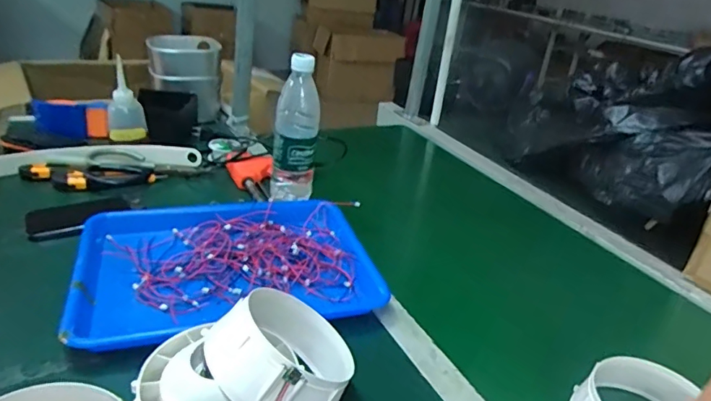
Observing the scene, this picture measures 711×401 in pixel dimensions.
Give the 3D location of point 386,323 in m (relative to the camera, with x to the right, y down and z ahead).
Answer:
(0.035, 0.137, 0.564)

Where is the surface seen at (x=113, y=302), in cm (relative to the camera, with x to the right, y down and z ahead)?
(-25.9, 10.9, 54.1)

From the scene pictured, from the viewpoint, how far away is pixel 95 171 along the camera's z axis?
30.30 inches

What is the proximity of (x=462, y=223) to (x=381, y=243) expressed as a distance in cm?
23.8

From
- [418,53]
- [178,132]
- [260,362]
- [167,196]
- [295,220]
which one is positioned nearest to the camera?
[260,362]

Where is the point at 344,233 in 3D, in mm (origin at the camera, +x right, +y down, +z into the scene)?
(-16, 46, 698)

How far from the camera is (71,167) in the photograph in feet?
2.52

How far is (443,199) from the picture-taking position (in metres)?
1.18

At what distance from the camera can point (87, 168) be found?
30.28 inches

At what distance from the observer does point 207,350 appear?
1.346ft

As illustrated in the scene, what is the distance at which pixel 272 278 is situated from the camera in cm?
60.2

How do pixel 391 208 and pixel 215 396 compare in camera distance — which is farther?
pixel 391 208

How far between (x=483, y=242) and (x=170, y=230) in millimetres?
662

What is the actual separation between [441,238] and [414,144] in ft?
0.83

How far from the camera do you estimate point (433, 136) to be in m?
1.20

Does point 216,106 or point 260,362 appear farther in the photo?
point 216,106

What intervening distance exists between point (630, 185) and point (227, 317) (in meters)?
0.64

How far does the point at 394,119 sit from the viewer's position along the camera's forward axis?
127.4 cm

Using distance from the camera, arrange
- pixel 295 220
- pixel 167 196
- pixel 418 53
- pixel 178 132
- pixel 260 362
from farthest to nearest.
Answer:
pixel 418 53, pixel 178 132, pixel 167 196, pixel 295 220, pixel 260 362

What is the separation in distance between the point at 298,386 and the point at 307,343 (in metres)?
0.07

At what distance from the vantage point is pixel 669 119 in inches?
30.47

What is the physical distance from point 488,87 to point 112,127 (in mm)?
889

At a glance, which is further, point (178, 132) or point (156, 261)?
point (178, 132)
